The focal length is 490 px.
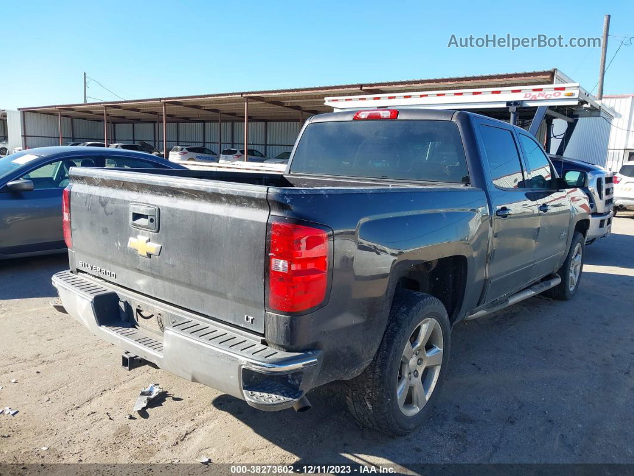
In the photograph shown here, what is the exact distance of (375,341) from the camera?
267 centimetres

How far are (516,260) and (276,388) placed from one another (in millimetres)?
2761

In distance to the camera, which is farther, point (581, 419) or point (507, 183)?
point (507, 183)

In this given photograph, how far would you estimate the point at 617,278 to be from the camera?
24.8 ft

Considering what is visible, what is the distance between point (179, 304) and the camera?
273 cm

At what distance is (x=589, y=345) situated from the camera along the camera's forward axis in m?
4.72

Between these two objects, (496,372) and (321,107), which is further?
(321,107)

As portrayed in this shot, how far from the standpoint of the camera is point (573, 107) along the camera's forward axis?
25.6ft

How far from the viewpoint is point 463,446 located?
2963mm

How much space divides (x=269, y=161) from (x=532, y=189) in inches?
1015

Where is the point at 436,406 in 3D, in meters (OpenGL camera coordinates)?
(0.83, -1.18, -3.43)

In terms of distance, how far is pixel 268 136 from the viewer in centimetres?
3710

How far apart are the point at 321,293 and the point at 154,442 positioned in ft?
4.81

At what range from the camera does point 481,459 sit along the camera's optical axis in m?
2.85

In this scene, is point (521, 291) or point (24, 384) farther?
point (521, 291)

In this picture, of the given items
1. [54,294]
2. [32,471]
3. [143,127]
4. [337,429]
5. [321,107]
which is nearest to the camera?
[32,471]

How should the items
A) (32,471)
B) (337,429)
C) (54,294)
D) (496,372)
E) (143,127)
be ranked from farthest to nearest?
(143,127) → (54,294) → (496,372) → (337,429) → (32,471)

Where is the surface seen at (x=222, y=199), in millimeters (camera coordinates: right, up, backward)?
(-473, 190, -2445)

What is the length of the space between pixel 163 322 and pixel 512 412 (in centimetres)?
241

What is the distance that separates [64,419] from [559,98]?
22.4 ft

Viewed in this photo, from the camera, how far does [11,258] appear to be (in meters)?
6.55

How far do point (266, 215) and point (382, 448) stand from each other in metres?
1.63

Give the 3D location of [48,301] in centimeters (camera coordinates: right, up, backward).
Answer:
(-291, -68, -530)
